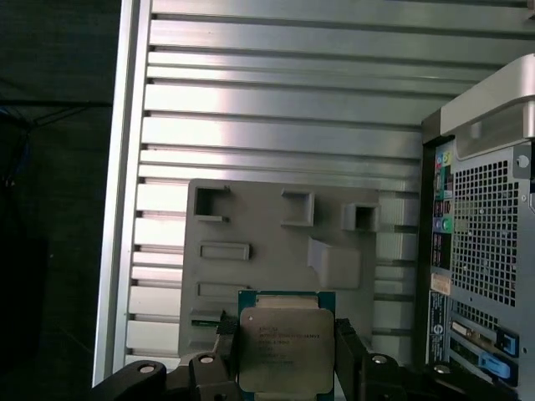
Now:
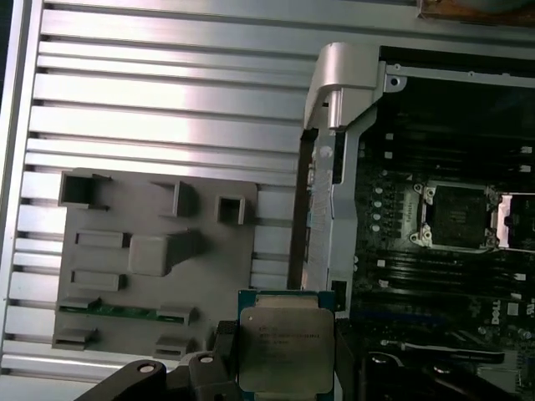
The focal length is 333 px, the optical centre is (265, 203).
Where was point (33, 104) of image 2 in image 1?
[144, 115]
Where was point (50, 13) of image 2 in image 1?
[158, 24]
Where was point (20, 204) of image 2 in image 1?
[135, 217]
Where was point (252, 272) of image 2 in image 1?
[375, 279]
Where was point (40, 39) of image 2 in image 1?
[148, 50]
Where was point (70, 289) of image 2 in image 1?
[195, 302]
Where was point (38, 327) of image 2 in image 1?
[160, 341]
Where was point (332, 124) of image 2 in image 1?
[530, 134]
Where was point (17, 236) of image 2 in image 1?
[134, 249]
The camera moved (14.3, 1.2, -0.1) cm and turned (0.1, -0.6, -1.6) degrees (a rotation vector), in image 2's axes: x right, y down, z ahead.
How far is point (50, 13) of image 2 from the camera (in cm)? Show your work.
Same point in image 1: (158, 24)
Lens distortion: small
Corrected for the turn = (158, 24) rotated by (-0.1, 0.6, 1.6) degrees = (167, 22)
Parallax in x = 167 − 50 = 117 px
Pixels from centre = 167 − 265 = -98 px
Depth = (focal length × move right − pixels from centre × move ahead) / parallax = (333 × 14.3 − (-98) × (-0.1)) / 117 = (4761.9 − 9.8) / 117 = 4752.1 / 117 = 40.6 cm
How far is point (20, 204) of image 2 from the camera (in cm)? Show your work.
Same point in image 1: (135, 217)
Lens distortion: small
Corrected for the turn = (135, 217) rotated by (-0.1, 0.6, 1.6) degrees = (139, 214)
Parallax in x = 139 − 20 = 119 px
Pixels from centre = 139 − 265 = -126 px
Depth = (focal length × move right − pixels from centre × move ahead) / parallax = (333 × 14.3 − (-126) × (-0.1)) / 119 = (4761.9 − 12.6) / 119 = 4749.3 / 119 = 39.9 cm
